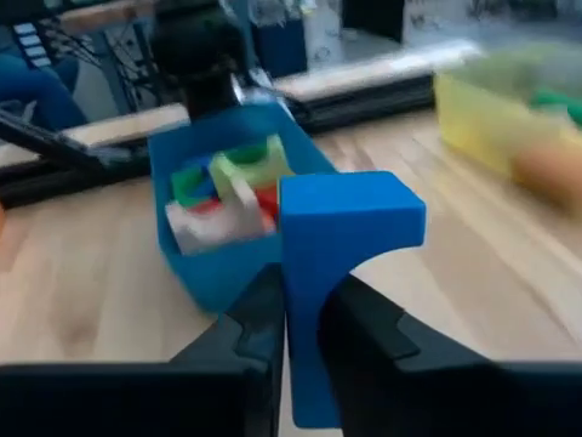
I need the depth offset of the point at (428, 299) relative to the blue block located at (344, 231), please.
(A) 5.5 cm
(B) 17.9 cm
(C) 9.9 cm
B
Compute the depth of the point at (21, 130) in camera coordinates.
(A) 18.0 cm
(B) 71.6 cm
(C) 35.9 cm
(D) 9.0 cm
C
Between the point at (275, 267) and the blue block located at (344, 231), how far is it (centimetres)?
2.3 cm.
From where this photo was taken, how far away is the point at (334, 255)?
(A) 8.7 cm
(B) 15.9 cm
A
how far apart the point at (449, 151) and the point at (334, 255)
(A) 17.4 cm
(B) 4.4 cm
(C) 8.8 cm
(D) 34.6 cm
D
